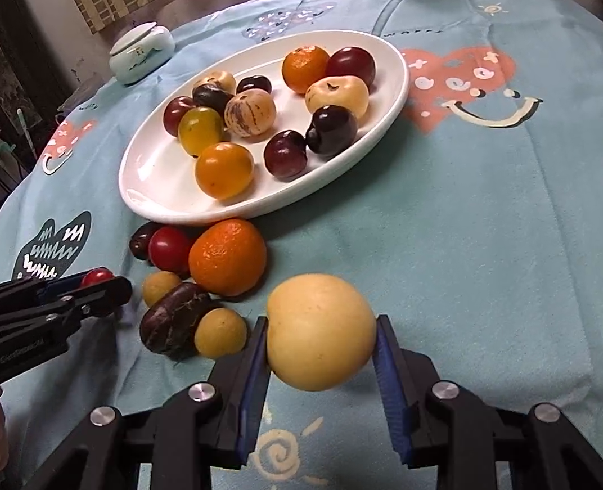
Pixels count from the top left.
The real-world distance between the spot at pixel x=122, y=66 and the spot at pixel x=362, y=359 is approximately 26.0 in.
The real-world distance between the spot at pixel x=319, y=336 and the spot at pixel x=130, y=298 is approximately 6.3 in.
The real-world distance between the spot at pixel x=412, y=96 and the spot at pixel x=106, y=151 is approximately 14.9 in.
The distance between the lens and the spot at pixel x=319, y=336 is 3.8 in.
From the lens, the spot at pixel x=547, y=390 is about 4.3 in away.
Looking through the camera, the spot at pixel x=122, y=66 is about 20.5 in away.
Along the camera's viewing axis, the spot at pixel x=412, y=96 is 9.9 in out.
